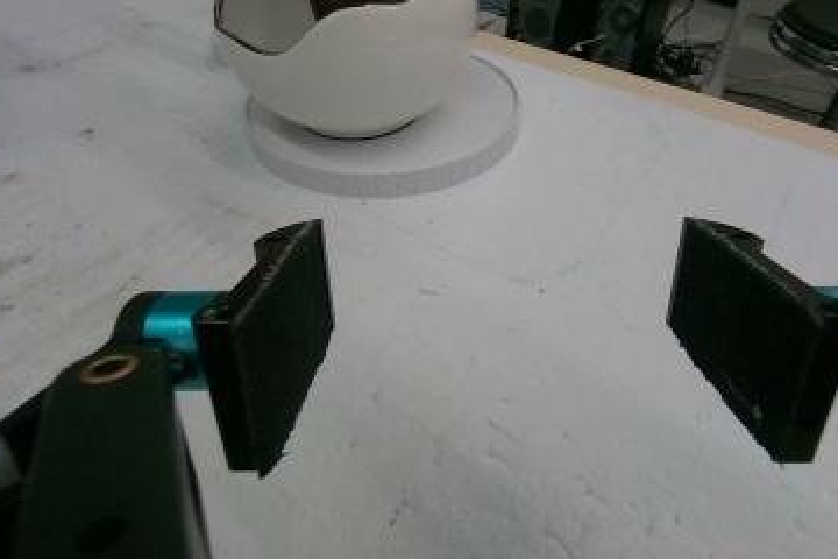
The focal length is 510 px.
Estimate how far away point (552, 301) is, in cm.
21.6
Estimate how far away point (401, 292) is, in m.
0.218
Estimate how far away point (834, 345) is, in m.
0.072
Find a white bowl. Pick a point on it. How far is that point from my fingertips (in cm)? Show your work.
Where the fingertips would meet: pixel (500, 308), depth ≈ 11.2 cm
White bowl: pixel (368, 71), depth ≈ 22.6 cm
Forward = object depth − fingertip depth = 22.6 − 11.2 = 11.4 cm
Right of the fingertips ≈ -5.0 cm
Down from the fingertips ≈ -10.0 cm
Straight-line distance = √(forward² + right² + down²) = √(11.4² + (-5.0)² + (-10.0)²) = 16.0 cm
